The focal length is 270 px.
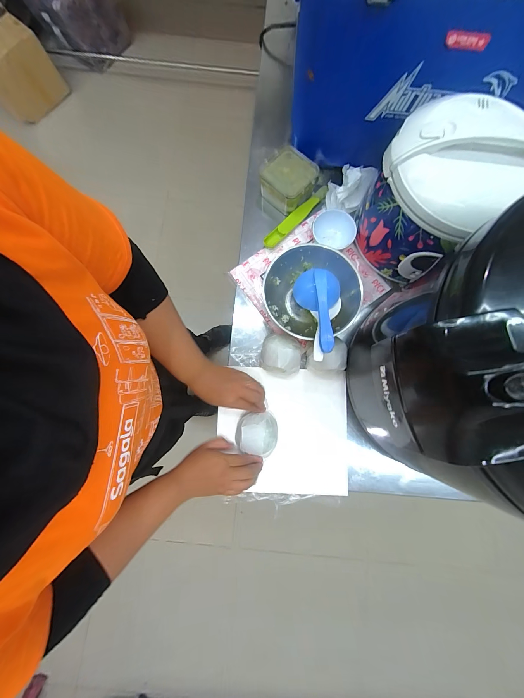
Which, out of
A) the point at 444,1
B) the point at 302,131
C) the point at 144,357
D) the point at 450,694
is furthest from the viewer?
the point at 450,694

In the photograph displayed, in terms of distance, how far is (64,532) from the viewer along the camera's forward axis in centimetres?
23.7

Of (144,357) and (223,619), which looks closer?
(144,357)

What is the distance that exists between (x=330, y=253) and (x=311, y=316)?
0.14 metres

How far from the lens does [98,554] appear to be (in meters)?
0.38

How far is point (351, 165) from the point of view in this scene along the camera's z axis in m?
0.64

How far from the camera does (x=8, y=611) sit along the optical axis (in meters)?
0.21

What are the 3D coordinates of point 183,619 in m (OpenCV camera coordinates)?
(-0.386, 1.337, 1.342)

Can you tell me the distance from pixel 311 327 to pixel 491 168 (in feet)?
1.25

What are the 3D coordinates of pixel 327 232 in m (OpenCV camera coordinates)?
(0.151, -0.266, 0.624)

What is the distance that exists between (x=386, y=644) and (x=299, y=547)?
2.002 feet

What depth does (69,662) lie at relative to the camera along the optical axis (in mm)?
1209

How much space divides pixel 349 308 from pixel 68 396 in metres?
0.49

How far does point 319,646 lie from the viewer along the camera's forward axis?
128.7 centimetres

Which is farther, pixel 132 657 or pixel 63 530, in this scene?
pixel 132 657

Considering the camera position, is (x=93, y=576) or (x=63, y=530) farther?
(x=93, y=576)

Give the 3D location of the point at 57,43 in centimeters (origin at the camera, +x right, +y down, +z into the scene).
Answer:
(-125.4, -187.4, 166.7)

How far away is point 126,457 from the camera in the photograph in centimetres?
29.9

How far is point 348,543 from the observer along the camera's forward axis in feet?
4.21

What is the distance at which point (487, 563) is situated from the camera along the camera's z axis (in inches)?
56.35

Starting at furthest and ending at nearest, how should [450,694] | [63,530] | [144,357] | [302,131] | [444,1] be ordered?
[450,694] → [302,131] → [444,1] → [144,357] → [63,530]

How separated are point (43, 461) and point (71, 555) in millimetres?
135

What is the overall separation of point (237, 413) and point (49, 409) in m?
0.38
